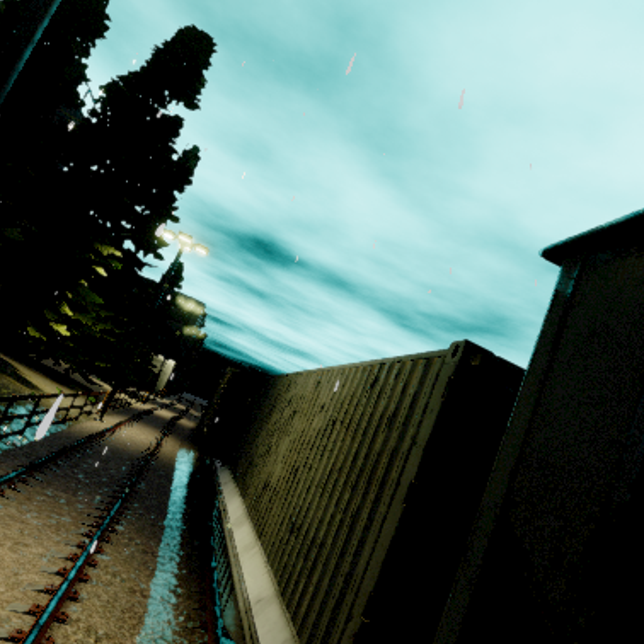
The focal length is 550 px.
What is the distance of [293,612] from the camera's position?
4.49 m

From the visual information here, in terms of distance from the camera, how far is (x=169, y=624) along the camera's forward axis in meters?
7.72

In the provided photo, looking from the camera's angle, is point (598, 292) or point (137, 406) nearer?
point (598, 292)

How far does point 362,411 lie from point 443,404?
178 centimetres

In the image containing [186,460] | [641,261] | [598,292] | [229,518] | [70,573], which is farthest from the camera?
[186,460]

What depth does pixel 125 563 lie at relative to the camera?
9374 millimetres

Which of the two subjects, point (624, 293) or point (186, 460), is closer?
point (624, 293)

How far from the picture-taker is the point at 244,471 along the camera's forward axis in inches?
423

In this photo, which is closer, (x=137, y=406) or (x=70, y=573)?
(x=70, y=573)

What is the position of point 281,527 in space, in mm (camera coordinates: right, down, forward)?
(-440, 2369, 6153)

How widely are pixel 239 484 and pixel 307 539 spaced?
570 cm

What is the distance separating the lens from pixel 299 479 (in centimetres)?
629

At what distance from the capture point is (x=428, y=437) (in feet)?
11.1

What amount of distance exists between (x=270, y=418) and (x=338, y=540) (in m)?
6.24

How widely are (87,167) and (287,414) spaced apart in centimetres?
1983

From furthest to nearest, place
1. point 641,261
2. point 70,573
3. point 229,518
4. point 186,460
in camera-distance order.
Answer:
1. point 186,460
2. point 229,518
3. point 70,573
4. point 641,261

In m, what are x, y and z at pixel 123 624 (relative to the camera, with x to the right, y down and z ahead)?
(-2.62, 4.07, 7.27)

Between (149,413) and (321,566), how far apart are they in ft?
132

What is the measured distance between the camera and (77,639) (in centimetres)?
633

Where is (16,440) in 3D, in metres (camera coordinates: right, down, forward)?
(-8.66, 3.46, 15.97)

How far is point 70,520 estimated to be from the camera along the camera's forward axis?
34.4 ft

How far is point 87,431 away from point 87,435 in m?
1.08

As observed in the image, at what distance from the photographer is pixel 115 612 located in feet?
24.5
